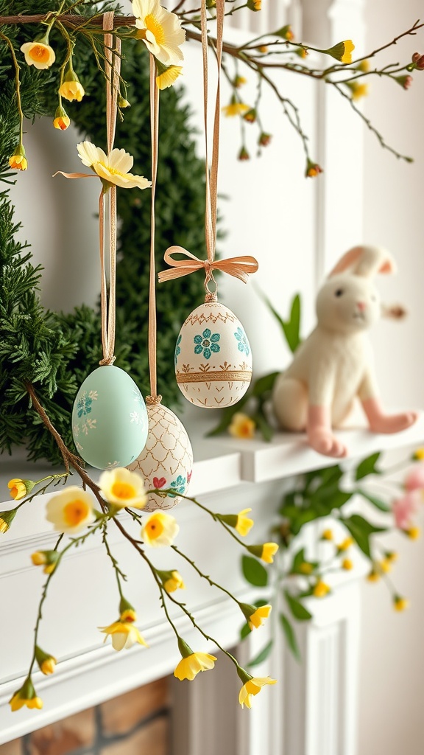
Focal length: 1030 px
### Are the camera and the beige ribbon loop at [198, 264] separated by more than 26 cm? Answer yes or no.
yes

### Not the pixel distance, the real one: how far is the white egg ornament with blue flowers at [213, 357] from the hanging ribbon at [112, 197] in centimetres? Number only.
10.8

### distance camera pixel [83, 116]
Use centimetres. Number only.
72.2

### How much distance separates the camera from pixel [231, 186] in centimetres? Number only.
88.6

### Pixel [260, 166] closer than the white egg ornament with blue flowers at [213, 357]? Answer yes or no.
no

